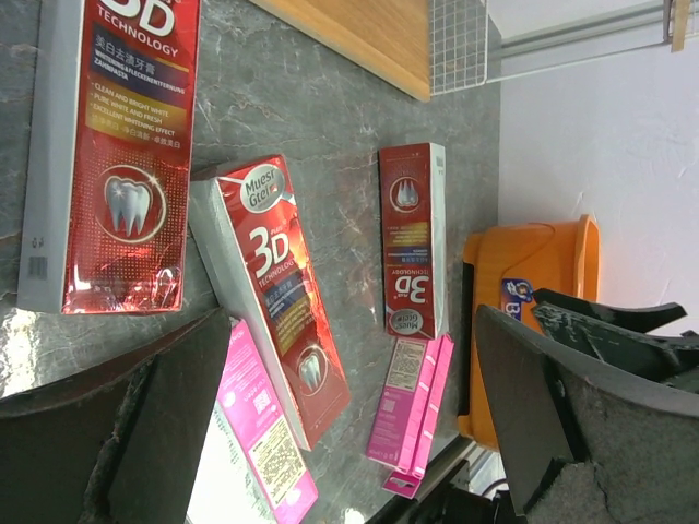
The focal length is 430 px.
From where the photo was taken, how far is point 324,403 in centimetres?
30.9

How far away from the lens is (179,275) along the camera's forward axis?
0.210 metres

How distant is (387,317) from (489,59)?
1.838 feet

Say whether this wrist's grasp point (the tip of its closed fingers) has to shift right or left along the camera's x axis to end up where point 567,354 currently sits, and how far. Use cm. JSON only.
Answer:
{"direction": "right", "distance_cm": 5.0}

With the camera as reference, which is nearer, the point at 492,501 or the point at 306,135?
the point at 306,135

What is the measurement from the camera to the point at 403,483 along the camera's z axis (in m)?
0.462

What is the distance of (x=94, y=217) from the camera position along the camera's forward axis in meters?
0.176

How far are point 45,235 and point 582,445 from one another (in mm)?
196

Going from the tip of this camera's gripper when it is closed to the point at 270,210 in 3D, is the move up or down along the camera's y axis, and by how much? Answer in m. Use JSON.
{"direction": "up", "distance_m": 0.052}

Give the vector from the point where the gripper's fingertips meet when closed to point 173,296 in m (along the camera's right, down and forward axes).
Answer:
(-0.087, -0.003, 0.057)

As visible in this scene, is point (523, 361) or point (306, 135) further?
point (306, 135)

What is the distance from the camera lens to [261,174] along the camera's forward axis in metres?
0.254

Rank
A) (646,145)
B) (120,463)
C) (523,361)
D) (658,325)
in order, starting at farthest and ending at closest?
1. (646,145)
2. (658,325)
3. (523,361)
4. (120,463)

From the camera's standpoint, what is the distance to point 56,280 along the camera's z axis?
0.165 meters

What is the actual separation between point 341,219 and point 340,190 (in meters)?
0.026

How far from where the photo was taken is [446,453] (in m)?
0.639

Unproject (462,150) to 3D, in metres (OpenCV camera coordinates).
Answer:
(0.161, -0.171, 0.645)

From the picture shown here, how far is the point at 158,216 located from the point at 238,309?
0.268ft

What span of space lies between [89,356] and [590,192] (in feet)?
2.653

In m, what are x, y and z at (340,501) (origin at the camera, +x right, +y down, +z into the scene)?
(-0.015, 0.224, 0.400)

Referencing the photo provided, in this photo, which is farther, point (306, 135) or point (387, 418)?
point (387, 418)

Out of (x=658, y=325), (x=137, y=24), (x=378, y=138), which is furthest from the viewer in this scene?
(x=378, y=138)

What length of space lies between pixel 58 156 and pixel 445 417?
1.883 feet

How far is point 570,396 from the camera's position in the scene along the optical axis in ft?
0.272

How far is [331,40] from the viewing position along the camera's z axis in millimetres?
352

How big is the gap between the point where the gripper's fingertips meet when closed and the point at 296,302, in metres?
0.142

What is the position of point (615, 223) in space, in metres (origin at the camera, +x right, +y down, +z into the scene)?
(0.460, -0.072, 0.751)
